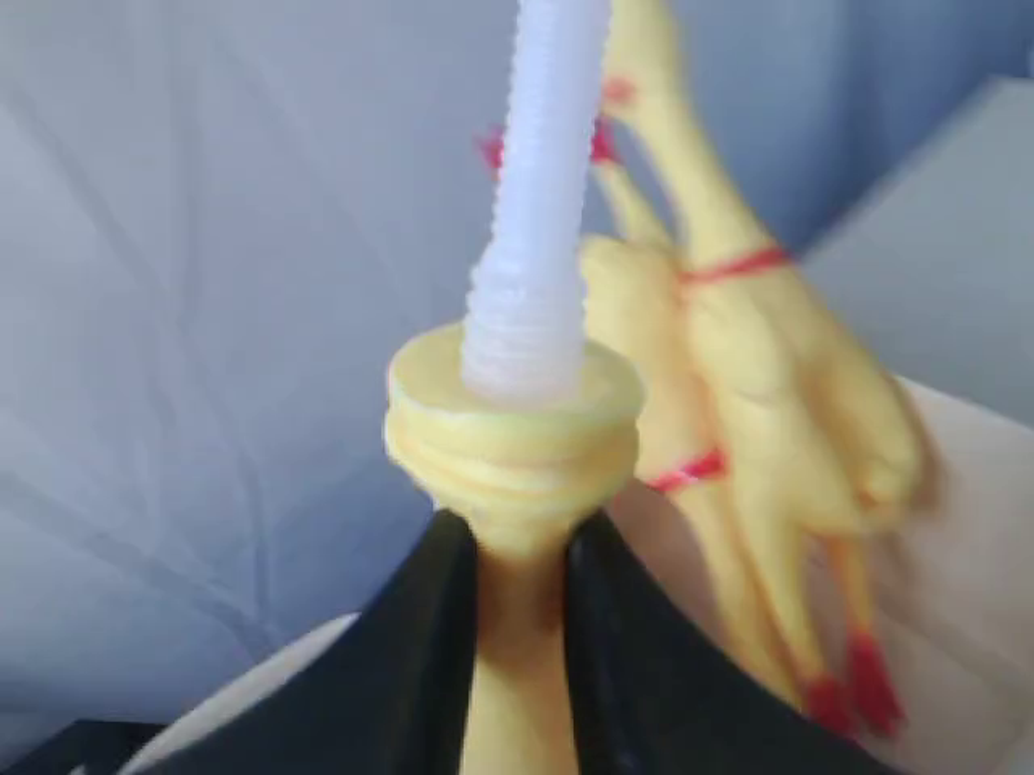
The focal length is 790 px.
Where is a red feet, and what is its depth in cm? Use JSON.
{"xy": [874, 698], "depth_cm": 38.0}
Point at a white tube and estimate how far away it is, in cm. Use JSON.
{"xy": [525, 315], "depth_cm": 10.3}
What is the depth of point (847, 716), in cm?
37.3
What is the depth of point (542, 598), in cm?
10.9
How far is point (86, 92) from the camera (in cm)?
45.4
